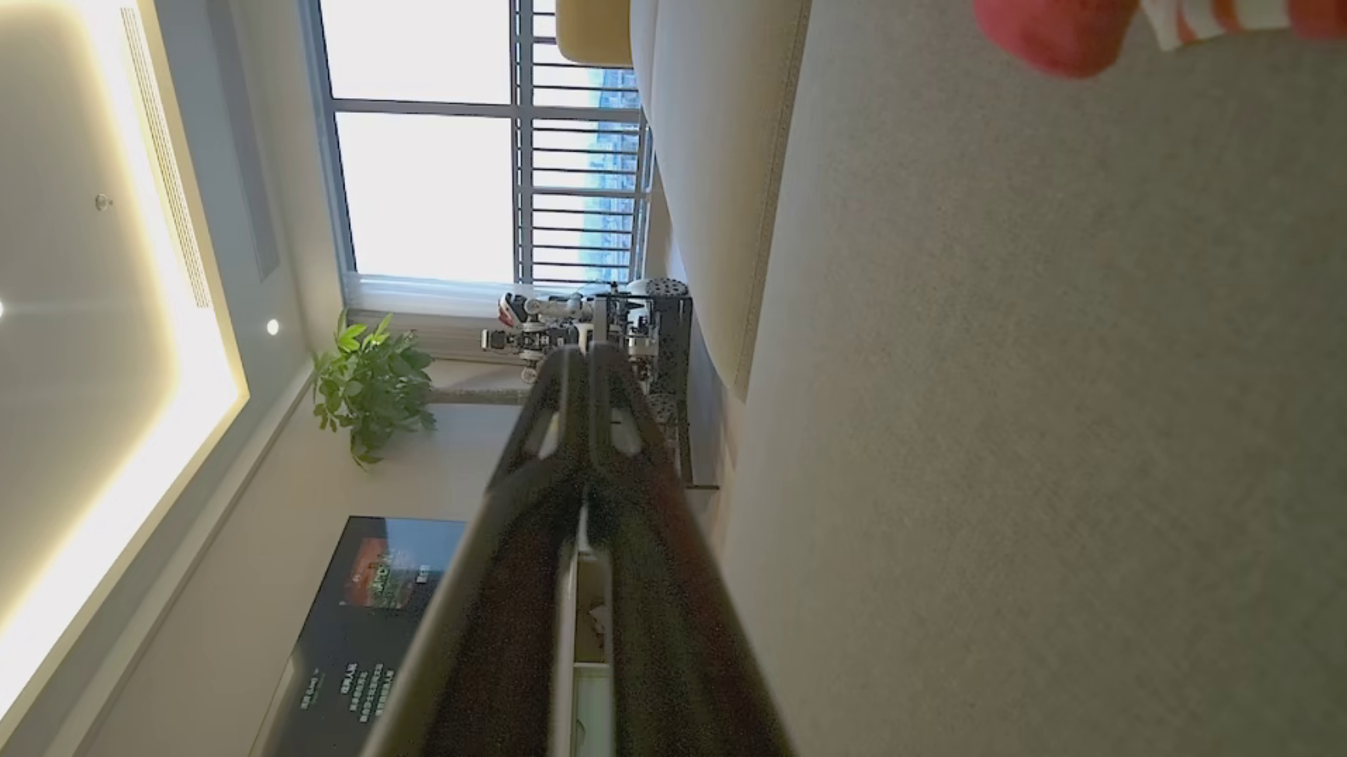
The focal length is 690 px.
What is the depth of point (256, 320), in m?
3.957
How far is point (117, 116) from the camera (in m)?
2.819
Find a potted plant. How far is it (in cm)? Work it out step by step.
Location: (373, 384)
Edge pixels: (327, 429), (417, 342)
Apparent size = √((417 - 327)² + (429 - 342)²) = 125 px
Real size ≈ 72.5 cm
Depth = focal length · real size / apparent size = 690 · 72.5 / 125 = 400.2 cm
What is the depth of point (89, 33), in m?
2.633
